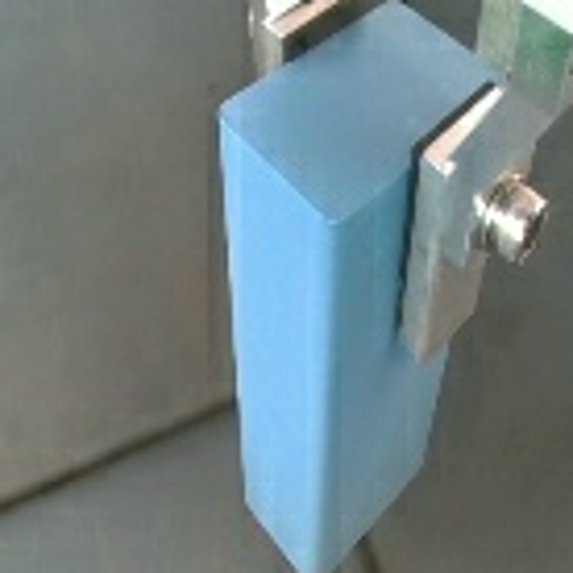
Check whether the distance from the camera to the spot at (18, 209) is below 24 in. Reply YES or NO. YES
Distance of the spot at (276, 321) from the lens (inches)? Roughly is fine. The depth is 6 in.
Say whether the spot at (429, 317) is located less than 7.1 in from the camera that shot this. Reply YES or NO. YES
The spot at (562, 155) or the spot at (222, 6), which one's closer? The spot at (562, 155) is nearer the lens.
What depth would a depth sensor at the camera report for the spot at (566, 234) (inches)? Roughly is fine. Approximately 10 in.
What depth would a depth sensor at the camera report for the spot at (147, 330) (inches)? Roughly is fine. The spot at (147, 330) sits about 12 in away.
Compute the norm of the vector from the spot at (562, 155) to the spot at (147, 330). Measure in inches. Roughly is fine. Looks like 7 in.
